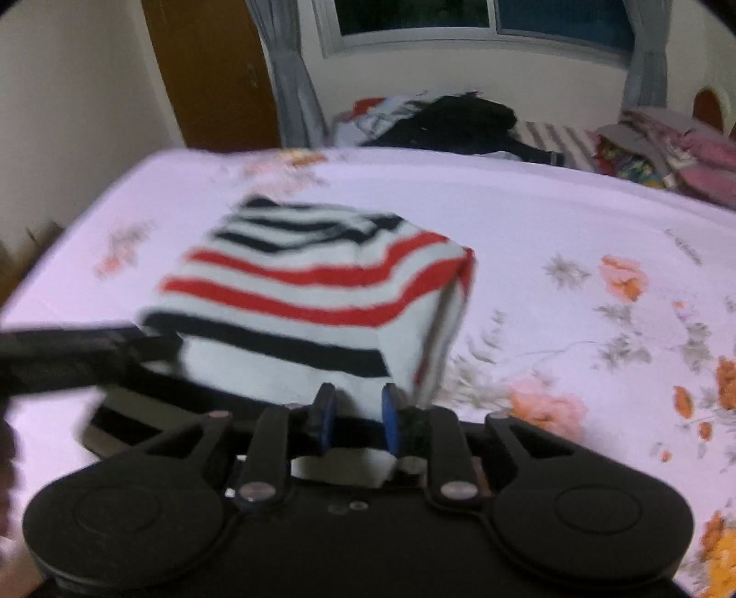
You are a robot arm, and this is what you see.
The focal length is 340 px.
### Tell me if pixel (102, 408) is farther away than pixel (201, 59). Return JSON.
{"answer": false}

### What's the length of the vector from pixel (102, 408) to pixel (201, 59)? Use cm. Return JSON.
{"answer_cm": 227.2}

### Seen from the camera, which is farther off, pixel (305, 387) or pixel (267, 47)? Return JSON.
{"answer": "pixel (267, 47)"}

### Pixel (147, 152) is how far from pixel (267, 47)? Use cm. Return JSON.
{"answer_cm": 117.8}

